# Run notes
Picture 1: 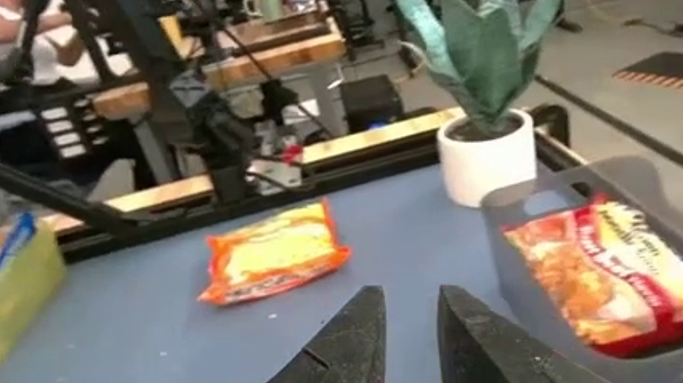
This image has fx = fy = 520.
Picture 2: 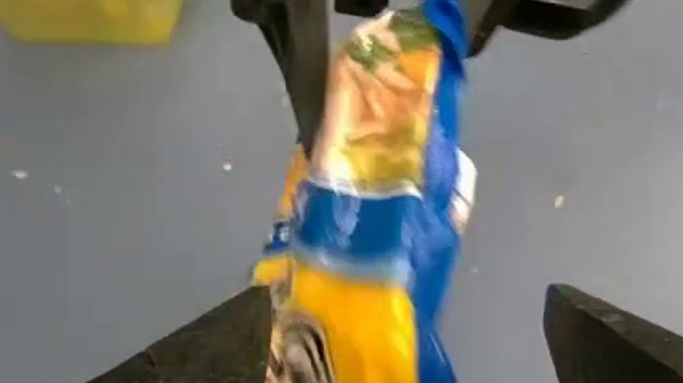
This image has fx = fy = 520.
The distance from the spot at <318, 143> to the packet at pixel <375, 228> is 3 cm.
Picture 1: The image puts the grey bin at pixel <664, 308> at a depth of 30 cm.
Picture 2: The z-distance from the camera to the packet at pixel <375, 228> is 12 cm.
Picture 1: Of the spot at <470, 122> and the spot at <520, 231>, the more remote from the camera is the spot at <470, 122>.
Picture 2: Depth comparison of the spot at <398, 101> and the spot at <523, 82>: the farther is the spot at <523, 82>.
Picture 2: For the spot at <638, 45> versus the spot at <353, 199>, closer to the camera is the spot at <353, 199>.
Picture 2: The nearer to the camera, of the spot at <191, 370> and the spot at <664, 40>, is the spot at <191, 370>.
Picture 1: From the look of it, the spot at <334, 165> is 68 cm from the camera.
